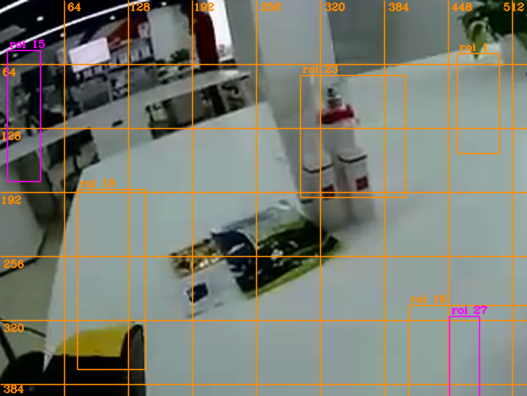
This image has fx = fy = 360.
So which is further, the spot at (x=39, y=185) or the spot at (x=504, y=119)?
the spot at (x=39, y=185)
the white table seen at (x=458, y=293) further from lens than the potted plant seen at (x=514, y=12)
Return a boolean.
false
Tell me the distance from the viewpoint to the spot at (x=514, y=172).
roughly 38.5 cm
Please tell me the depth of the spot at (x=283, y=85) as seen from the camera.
roughly 37.0 cm
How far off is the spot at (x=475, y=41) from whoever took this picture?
roughly 96.3 cm
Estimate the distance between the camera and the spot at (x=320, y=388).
roughly 22.5 cm
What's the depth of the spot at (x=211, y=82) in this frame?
roughly 244.1 cm
